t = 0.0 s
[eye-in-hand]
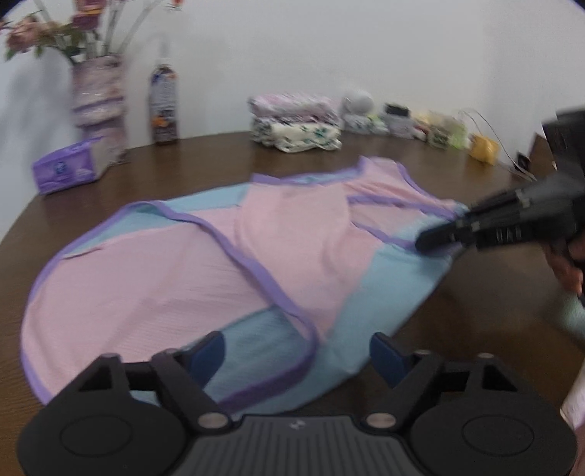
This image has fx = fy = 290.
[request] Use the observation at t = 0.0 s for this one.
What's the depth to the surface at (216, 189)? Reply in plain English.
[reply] As far as I can tell, the surface at (216, 189) is 378 mm from the camera.
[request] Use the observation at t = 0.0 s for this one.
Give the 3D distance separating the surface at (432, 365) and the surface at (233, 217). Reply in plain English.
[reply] The surface at (432, 365) and the surface at (233, 217) are 249 mm apart.
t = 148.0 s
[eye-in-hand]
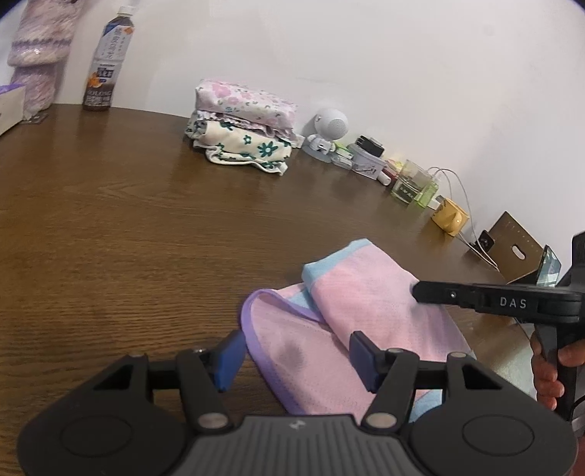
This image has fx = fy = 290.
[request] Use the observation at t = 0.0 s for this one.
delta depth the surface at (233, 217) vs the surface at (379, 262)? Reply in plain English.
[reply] The camera's distance to the surface at (233, 217) is greater than its distance to the surface at (379, 262) by 46 mm.
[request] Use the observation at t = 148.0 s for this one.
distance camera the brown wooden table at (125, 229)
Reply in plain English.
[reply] The brown wooden table at (125, 229) appears at a camera distance of 220 mm.
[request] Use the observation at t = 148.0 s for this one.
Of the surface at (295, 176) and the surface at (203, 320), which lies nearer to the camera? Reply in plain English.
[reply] Between the surface at (203, 320) and the surface at (295, 176), the nearer to the camera turns out to be the surface at (203, 320).
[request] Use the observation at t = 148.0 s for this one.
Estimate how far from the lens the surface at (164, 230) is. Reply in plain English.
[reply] Measured from the camera, the surface at (164, 230) is 244 mm away.
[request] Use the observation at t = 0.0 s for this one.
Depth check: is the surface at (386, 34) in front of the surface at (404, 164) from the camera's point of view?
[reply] No
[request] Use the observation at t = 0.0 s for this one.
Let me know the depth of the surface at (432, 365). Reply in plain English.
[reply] Seen from the camera, the surface at (432, 365) lies at a depth of 82 mm.
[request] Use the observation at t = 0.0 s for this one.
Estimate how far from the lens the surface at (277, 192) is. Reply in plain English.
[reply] The z-distance from the camera to the surface at (277, 192) is 341 mm.
